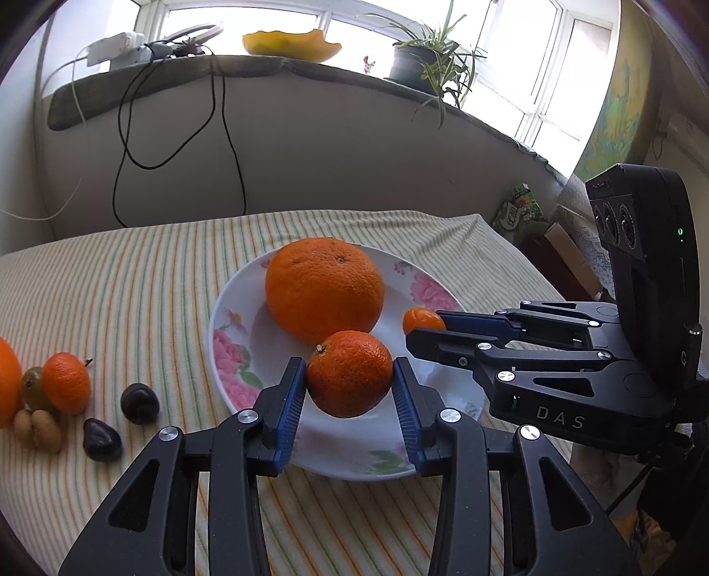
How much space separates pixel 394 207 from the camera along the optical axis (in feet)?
1.977

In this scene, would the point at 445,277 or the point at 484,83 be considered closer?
the point at 445,277

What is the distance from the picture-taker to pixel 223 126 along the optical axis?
336mm

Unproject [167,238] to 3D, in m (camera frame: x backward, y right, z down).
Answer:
(-0.218, -0.177, -0.055)

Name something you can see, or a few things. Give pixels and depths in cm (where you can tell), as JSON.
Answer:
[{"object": "tiny mandarin", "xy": [421, 319], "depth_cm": 15.5}, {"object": "big orange", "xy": [324, 288], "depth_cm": 14.0}, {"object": "floral plate", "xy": [231, 354], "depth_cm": 13.2}, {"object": "striped cloth", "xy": [132, 283], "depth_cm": 17.0}, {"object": "green fruit", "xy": [33, 388]}, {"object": "small mandarin", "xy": [66, 383]}]

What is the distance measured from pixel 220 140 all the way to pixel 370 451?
453 mm

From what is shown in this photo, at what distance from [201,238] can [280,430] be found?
0.221 metres

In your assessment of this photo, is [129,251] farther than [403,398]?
Yes

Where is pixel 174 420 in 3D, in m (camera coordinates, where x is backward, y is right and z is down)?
(-0.118, -0.098, 0.070)

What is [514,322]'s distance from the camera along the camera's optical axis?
5.69 inches

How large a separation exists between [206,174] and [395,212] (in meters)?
0.315

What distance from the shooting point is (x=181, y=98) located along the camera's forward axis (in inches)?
10.49

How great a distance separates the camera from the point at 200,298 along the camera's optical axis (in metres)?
0.183

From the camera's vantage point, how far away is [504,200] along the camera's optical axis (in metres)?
0.728

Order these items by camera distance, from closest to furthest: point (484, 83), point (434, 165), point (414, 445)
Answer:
1. point (414, 445)
2. point (434, 165)
3. point (484, 83)

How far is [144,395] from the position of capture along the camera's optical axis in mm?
107

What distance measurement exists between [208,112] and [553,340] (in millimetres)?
487

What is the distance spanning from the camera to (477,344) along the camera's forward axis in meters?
0.121
